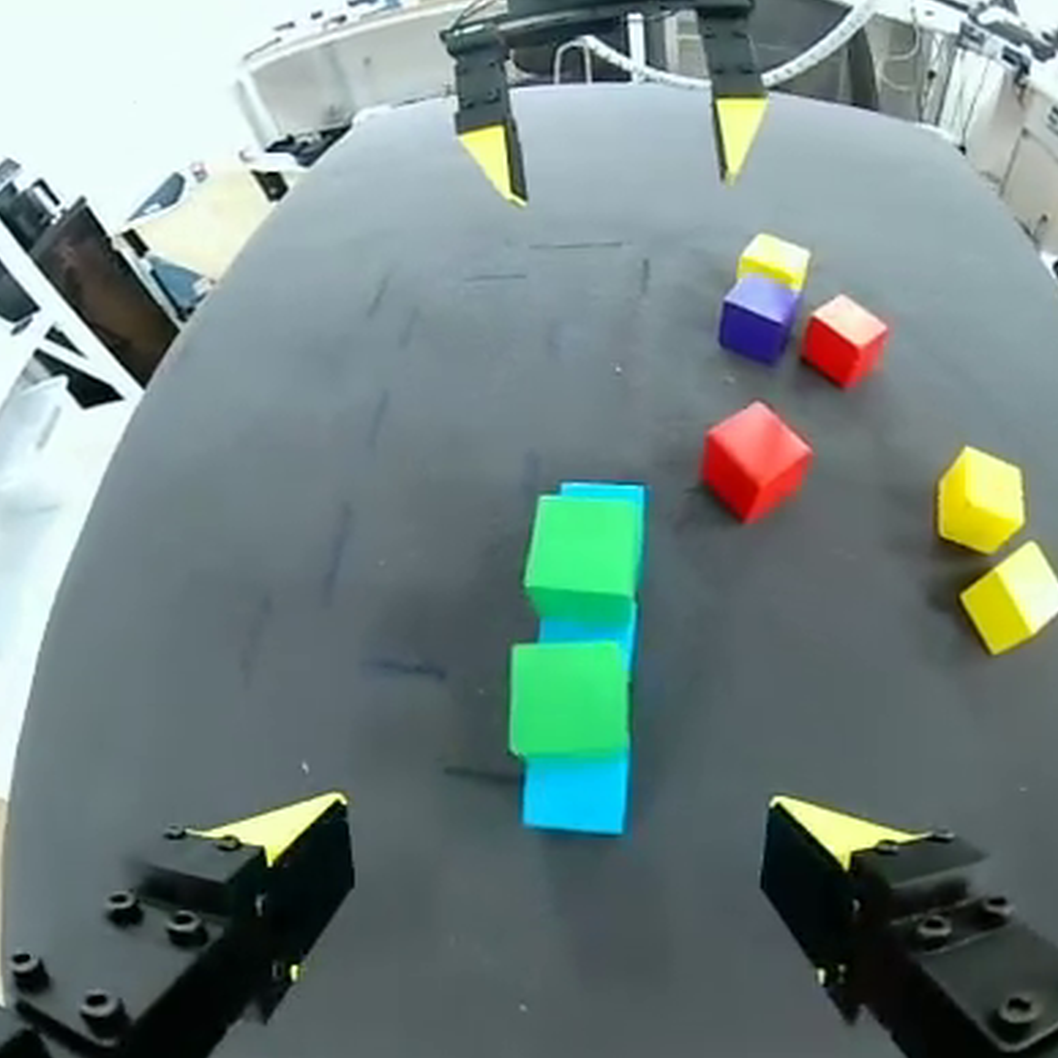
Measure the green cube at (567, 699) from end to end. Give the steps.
Actual span ≈ 3.0 cm
Opposite edges: (511, 699), (625, 699)
Apparent span = 625 - 511 = 114 px
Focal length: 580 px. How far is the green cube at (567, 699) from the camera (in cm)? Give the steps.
Depth = focal length * actual span / apparent span = 580 * 3.0 / 114 = 15.3 cm
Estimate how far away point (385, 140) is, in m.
0.44
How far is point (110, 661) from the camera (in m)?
0.24
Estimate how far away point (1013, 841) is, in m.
0.16
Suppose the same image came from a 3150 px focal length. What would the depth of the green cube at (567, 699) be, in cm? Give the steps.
Depth = focal length * actual span / apparent span = 3150 * 3.0 / 114 = 82.9 cm
